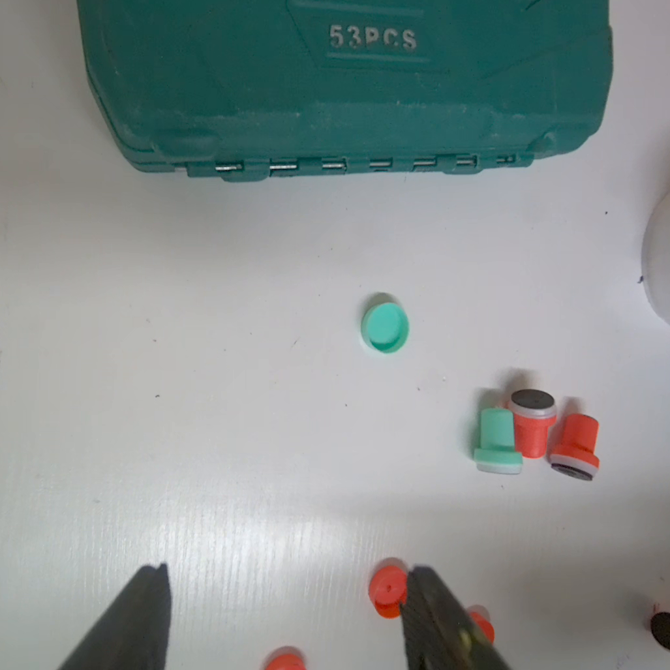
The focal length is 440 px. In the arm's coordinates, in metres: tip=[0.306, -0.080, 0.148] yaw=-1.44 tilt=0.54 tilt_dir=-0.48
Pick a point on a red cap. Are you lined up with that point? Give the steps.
Red cap: pixel (387, 589)
Where the gripper would land: (202, 437)
Offset right in the image ~ 0.108 m
Offset up in the image ~ -0.094 m
Image right, in the arm's axes = (cos(yaw), sin(yaw)) = (cos(-1.44), sin(-1.44)) = (0.130, -0.991)
Image up, in the arm's axes = (-sin(yaw), cos(yaw)) = (0.991, 0.130)
Move = offset right * image right + offset up * image up = 0.108 * (0.130, -0.991) + (-0.094) * (0.991, 0.130) = (-0.079, -0.119) m
Target = tip + move = (0.306, -0.080) + (-0.079, -0.119) = (0.227, -0.199) m
Distance to move = sqrt((-0.079)**2 + (-0.119)**2) = 0.143 m
Lined up (within 0.02 m)? 0.143 >= 0.02, so no
